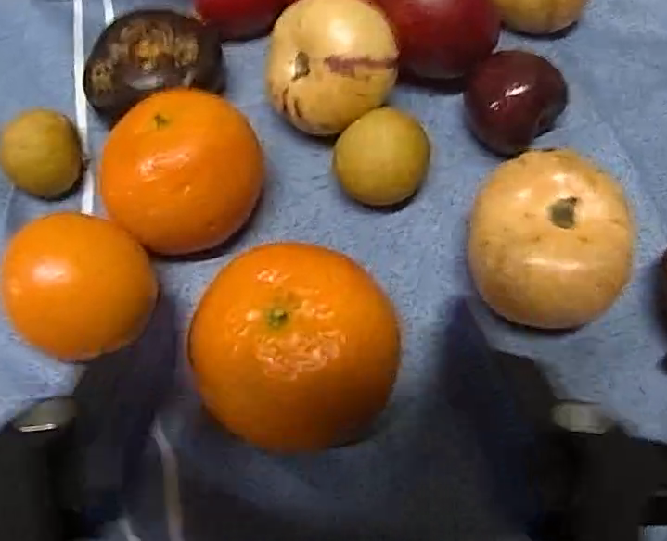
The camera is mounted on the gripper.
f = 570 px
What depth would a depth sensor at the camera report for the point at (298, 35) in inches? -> 5.7 inches
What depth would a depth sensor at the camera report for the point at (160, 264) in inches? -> 5.9 inches
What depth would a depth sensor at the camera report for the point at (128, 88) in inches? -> 6.1 inches
